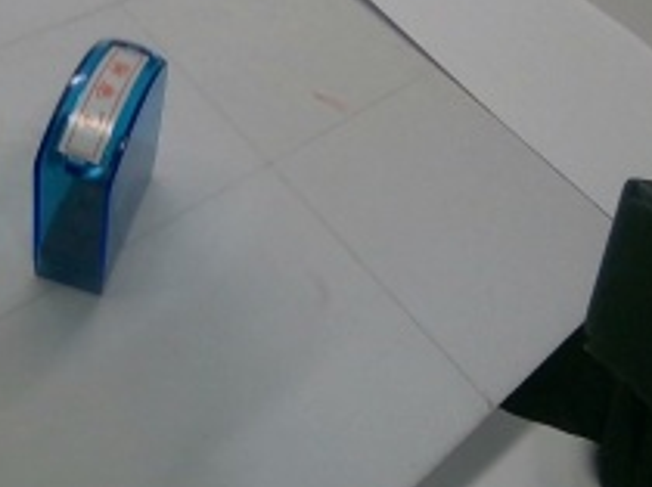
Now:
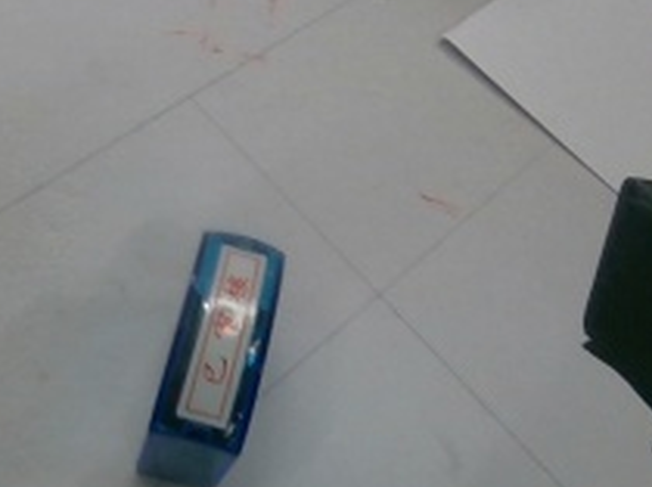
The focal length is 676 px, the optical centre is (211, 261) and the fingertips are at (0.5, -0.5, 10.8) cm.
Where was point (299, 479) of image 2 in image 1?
[181, 294]
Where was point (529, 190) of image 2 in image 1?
[411, 100]
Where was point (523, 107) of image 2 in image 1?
[412, 38]
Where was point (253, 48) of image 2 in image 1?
out of view
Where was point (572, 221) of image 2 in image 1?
[447, 127]
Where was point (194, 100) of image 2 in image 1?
[122, 5]
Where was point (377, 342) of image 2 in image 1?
[263, 199]
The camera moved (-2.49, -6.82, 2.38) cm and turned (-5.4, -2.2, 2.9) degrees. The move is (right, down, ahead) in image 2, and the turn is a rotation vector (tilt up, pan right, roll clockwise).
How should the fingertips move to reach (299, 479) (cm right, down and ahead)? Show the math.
In image 1: (181, 294)
Lens distortion: small
With the camera's turn undone = (181, 294) rotated by (5.4, 2.2, -2.9) degrees = (207, 231)
Parallax in y = 231 - 479 = -248 px
Pixels from centre = 231 - 261 = -30 px
Depth = (focal length * move down - pixels from centre * move ahead) / parallax = (676 * (-6.82) - (-30) * 2.38) / (-248) = (-4610.32 - (-71.4)) / (-248) = -4538.92 / (-248) = 18.3 cm
Right of the camera = (x - centre x) * depth / focal length = (299 - 211) * 18.3 / 676 = 2.4 cm
Down from the camera = (y - centre y) * depth / focal length = (479 - 261) * 18.3 / 676 = 5.9 cm
From the fingertips = (right, down, depth) - fingertips = (2.4, 5.9, 18.3) - (0.5, -0.5, 10.8) = (1.9, 6.4, 7.5) cm
Between the fingers? no
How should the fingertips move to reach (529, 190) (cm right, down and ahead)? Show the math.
In image 1: (411, 100)
Lens distortion: small
With the camera's turn undone = (411, 100) rotated by (5.4, 2.2, -2.9) degrees = (435, 17)
Parallax in y = 17 - 190 = -173 px
Pixels from centre = 17 - 261 = -244 px
Depth = (focal length * move down - pixels from centre * move ahead) / parallax = (676 * (-6.82) - (-244) * 2.38) / (-173) = (-4610.32 - (-580.72)) / (-173) = -4029.6 / (-173) = 23.3 cm
Right of the camera = (x - centre x) * depth / focal length = (529 - 211) * 23.3 / 676 = 11.0 cm
Down from the camera = (y - centre y) * depth / focal length = (190 - 261) * 23.3 / 676 = -2.4 cm
From the fingertips = (right, down, depth) - fingertips = (11.0, -2.4, 23.3) - (0.5, -0.5, 10.8) = (10.5, -1.9, 12.5) cm
Between the fingers? no
